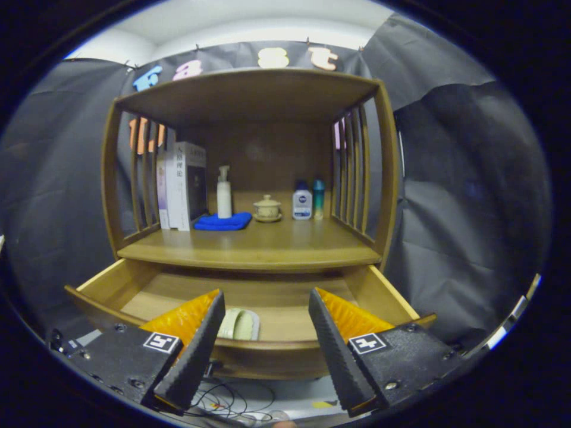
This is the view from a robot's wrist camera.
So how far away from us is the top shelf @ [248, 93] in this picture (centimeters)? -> about 33.2cm
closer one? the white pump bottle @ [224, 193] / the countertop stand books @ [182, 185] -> the countertop stand books
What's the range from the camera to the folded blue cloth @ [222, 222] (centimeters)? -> about 48.8cm
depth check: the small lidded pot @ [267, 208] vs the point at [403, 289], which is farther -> the point at [403, 289]
